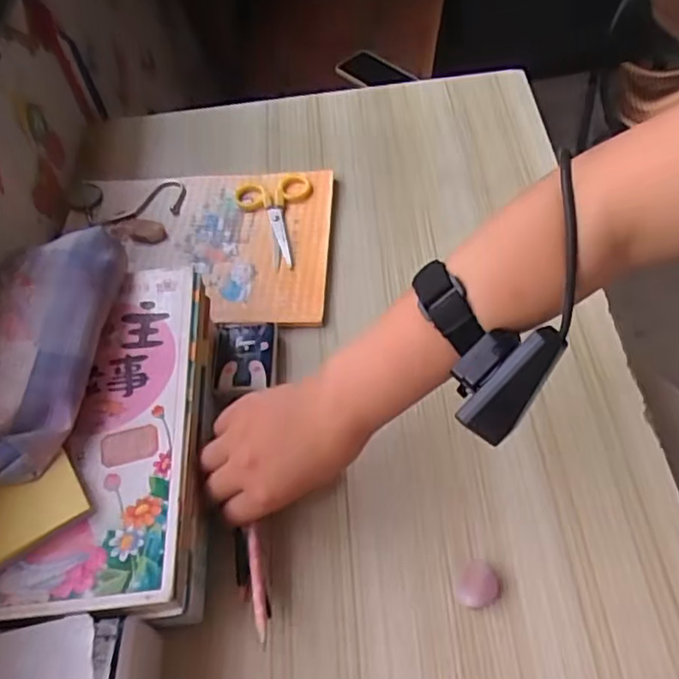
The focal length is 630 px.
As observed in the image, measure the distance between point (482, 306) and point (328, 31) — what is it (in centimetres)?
121.7

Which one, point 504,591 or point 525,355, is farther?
point 504,591

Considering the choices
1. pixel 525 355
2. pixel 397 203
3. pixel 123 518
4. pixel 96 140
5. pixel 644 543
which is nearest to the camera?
pixel 525 355

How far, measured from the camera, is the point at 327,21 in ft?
4.477

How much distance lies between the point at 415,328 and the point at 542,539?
183 mm

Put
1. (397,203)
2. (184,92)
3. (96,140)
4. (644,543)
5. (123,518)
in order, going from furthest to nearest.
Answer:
(184,92) > (96,140) > (397,203) > (644,543) > (123,518)

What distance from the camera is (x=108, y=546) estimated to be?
37.7 cm

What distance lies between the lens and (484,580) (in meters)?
0.406

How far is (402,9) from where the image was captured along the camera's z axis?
1308 mm

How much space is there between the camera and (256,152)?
2.519 feet

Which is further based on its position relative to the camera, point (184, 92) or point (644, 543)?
point (184, 92)

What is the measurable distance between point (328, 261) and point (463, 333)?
24.8 centimetres

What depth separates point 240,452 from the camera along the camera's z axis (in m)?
0.399

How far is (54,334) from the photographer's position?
1.416ft

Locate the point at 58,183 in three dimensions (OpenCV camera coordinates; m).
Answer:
(-0.282, -0.157, 0.647)

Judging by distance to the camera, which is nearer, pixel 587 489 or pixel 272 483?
pixel 272 483

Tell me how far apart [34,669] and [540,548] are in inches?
12.51

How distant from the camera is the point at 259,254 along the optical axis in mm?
586

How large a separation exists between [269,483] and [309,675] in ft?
0.396

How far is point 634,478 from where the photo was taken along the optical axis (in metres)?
0.454

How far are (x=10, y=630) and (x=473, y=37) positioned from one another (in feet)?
4.745

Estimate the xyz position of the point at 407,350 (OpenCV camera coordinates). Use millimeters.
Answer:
(41, 7, 376)

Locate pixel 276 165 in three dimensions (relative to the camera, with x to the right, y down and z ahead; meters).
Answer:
(-0.076, -0.210, 0.779)
